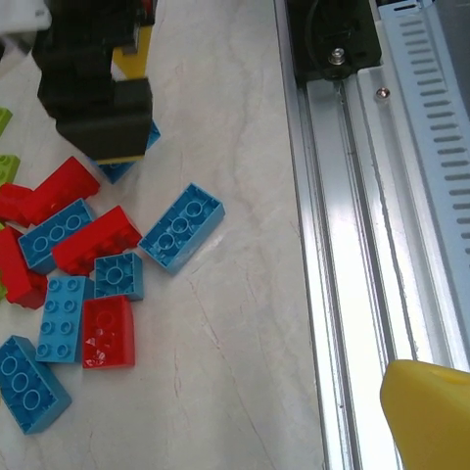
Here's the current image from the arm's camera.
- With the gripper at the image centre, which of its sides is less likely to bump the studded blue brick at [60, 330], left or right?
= right
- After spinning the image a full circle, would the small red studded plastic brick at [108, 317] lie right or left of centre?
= left
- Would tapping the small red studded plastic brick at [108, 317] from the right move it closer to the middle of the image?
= no
